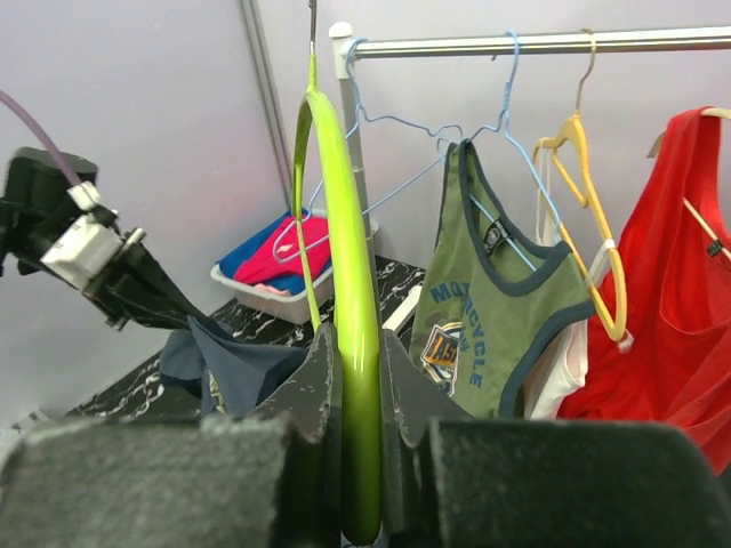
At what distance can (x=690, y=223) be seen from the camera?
20.08 inches

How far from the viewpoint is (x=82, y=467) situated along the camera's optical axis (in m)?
0.03

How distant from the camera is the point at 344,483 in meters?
0.10

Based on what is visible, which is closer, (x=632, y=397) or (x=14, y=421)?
(x=632, y=397)

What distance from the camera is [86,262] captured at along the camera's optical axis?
1.253ft

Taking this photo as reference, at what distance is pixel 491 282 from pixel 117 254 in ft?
1.39

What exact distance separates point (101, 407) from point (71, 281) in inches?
22.39

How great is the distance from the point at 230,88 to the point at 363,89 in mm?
313

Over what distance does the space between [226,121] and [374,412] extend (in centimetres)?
104.2

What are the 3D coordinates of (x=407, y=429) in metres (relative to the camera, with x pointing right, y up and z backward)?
(0.006, -0.023, -0.068)

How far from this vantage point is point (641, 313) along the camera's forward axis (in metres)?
0.59

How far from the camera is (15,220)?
1.344 ft

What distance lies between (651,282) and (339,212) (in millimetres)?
571

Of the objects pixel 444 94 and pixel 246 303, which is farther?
pixel 246 303

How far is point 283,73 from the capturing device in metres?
1.02

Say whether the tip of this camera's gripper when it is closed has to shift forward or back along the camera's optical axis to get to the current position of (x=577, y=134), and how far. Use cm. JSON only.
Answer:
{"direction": "forward", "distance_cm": 30.2}

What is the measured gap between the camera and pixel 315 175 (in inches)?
45.03

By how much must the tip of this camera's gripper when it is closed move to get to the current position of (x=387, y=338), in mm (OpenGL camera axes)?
(7, 2, 21)

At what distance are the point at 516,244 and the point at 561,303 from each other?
11.5 cm

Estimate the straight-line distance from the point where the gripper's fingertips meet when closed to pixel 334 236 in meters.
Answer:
0.04

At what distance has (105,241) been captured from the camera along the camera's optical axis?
395 mm

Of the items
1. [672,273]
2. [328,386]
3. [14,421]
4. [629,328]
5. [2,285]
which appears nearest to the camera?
[328,386]

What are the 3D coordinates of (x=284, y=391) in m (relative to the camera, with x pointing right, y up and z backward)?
(-0.017, -0.023, -0.091)

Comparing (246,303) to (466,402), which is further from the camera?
(246,303)

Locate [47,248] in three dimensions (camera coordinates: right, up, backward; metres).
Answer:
(-0.313, 0.030, -0.429)

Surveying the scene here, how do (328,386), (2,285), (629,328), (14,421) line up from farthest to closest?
1. (14,421)
2. (2,285)
3. (629,328)
4. (328,386)

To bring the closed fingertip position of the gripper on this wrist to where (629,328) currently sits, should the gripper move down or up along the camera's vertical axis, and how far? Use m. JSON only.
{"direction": "down", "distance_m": 0.048}
